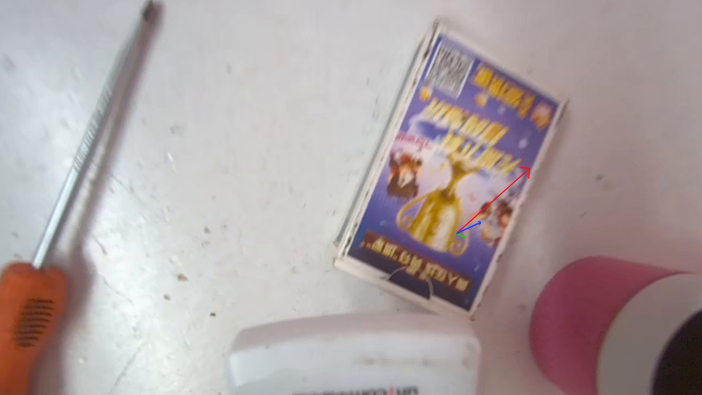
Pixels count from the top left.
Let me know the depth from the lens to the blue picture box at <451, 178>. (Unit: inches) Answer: 5.4 in.
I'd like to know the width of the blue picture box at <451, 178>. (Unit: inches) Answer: 2.3 in.
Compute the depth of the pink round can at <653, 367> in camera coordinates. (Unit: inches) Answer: 4.4 in.
